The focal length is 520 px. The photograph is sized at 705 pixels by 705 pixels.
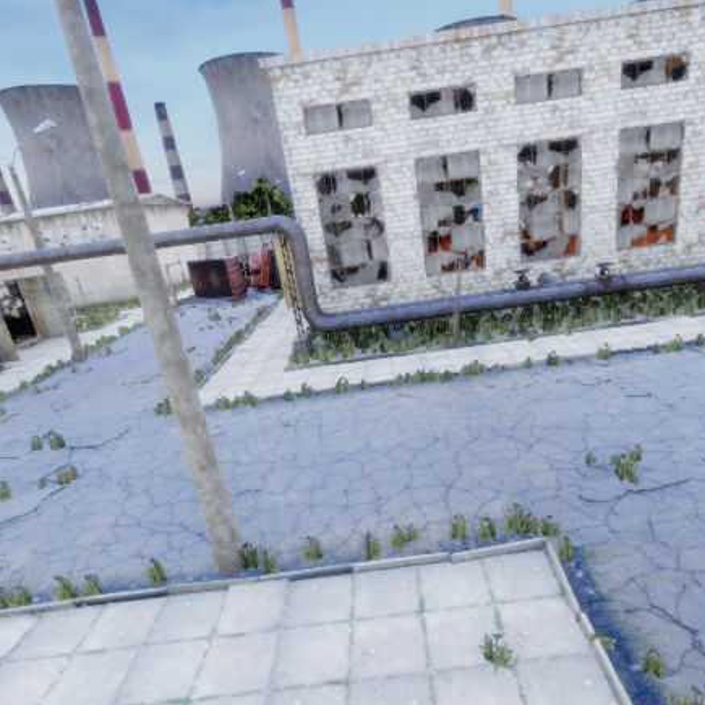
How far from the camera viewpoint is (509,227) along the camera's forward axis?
960 inches

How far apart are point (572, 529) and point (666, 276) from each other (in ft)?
53.5

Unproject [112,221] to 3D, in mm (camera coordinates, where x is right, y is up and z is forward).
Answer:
(-19749, 10552, 46162)

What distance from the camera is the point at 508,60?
2272cm

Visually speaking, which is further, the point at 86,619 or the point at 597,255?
the point at 597,255

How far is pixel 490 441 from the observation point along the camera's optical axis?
11.5 meters

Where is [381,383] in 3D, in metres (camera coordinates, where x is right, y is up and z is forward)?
(0.96, -1.04, 16.40)

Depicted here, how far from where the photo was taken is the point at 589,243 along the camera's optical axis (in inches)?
960

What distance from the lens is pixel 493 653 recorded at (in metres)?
5.74

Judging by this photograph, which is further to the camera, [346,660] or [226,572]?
[226,572]

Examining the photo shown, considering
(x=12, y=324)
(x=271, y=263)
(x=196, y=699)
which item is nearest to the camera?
(x=196, y=699)

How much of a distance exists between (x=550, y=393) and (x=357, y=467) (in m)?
5.95

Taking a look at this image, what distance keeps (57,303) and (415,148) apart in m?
18.2

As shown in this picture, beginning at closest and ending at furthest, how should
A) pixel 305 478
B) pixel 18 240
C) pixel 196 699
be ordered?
1. pixel 196 699
2. pixel 305 478
3. pixel 18 240

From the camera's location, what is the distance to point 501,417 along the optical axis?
1267 cm

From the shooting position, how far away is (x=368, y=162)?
78.7ft

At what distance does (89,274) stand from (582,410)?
45.6 m

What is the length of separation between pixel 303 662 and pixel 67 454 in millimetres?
11143

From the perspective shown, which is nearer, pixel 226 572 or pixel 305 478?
pixel 226 572

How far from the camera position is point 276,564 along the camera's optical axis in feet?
27.3

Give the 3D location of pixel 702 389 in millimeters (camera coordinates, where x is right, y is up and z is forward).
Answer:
(8760, -952, 12368)

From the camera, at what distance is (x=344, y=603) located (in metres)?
7.25

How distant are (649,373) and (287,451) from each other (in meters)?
10.1
